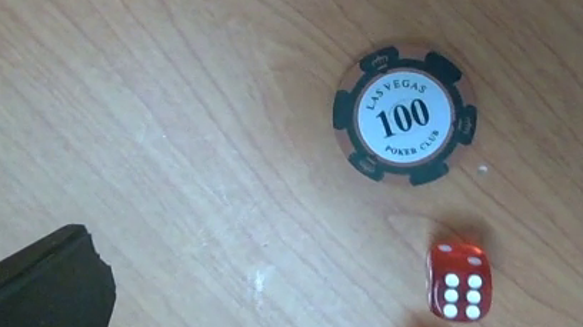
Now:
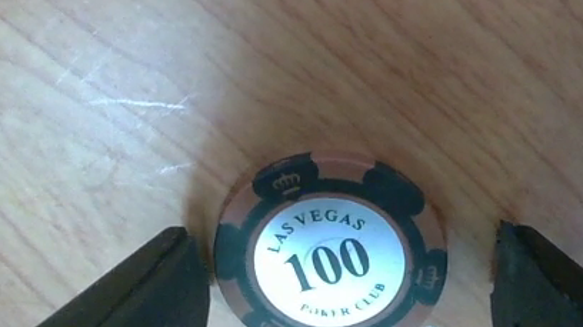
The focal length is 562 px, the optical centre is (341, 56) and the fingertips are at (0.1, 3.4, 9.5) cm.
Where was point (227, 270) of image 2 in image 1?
[341, 123]
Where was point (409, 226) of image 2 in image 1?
[452, 89]
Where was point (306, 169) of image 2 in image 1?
[392, 53]
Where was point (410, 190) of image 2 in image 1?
[453, 66]
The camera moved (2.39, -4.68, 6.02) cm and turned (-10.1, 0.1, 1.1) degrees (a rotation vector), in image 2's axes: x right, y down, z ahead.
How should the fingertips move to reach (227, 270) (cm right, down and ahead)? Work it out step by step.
Same point in image 1: (341, 123)
Lens distortion: small
Without the rotation = (341, 123) rotated by (10.1, -0.1, -1.1) degrees = (340, 24)
Shift in y = 24 − 270 = -246 px
Pixels from centre = 24 − 56 = -32 px
Depth = (focal length × move down − pixels from centre × move ahead) ÷ shift = (562 × (-4.68) − (-32) × 6.02) ÷ (-246) = (-2630.16 − (-192.64)) ÷ (-246) = -2437.52 ÷ (-246) = 9.9 cm
Right of the camera = (x − centre x) × depth ÷ focal length = (227 − 341) × 9.9 ÷ 562 = -2.0 cm
Down from the camera = (y − centre y) × depth ÷ focal length = (270 − 56) × 9.9 ÷ 562 = 3.8 cm
From the fingertips = (right, down, depth) − fingertips = (-2.0, 3.8, 9.9) − (0.1, 3.4, 9.5) = (-2.1, 0.4, 0.4) cm
Between the fingers? maybe
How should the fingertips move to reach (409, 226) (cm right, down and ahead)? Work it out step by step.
Same point in image 1: (452, 89)
Lens distortion: small
Without the rotation = (452, 89) rotated by (10.1, -0.1, -1.1) degrees = (451, -13)
Shift in y = -13 − 226 = -239 px
Pixels from centre = -13 − 56 = -69 px
Depth = (focal length × move down − pixels from centre × move ahead) ÷ shift = (562 × (-4.68) − (-69) × 6.02) ÷ (-239) = (-2630.16 − (-415.38)) ÷ (-239) = -2214.78 ÷ (-239) = 9.3 cm
Right of the camera = (x − centre x) × depth ÷ focal length = (409 − 341) × 9.3 ÷ 562 = 1.1 cm
Down from the camera = (y − centre y) × depth ÷ focal length = (226 − 56) × 9.3 ÷ 562 = 2.8 cm
From the fingertips = (right, down, depth) − fingertips = (1.1, 2.8, 9.3) − (0.1, 3.4, 9.5) = (1.0, -0.6, -0.2) cm
Between the fingers? yes
